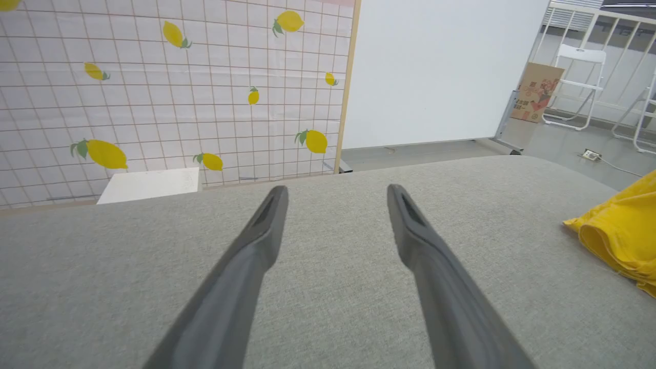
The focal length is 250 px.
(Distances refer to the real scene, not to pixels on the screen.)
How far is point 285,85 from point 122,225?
1.959 ft

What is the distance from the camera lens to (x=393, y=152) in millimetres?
1354

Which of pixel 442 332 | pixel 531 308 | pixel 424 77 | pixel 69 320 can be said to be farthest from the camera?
pixel 424 77

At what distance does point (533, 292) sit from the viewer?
0.200m

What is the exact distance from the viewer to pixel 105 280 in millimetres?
179

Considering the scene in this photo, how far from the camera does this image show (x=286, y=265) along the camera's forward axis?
0.668 feet

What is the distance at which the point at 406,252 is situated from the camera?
0.085 m

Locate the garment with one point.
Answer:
(622, 241)

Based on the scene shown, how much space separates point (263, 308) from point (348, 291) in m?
0.062

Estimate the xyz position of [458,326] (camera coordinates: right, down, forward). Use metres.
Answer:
(0.031, 0.035, 0.058)

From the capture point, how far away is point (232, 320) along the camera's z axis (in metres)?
0.060

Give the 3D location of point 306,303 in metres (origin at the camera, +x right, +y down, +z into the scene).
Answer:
(-0.015, 0.090, 0.176)

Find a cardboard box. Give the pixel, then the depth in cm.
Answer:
(535, 92), 215.8 cm

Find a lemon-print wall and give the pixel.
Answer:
[169,92]

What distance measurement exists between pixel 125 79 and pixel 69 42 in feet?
0.396

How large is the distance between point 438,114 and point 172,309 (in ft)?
4.450

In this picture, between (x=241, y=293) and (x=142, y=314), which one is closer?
(x=241, y=293)

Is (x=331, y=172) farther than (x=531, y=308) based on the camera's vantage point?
Yes

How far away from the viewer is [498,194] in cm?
34.8

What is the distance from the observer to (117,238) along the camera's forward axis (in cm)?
21.7
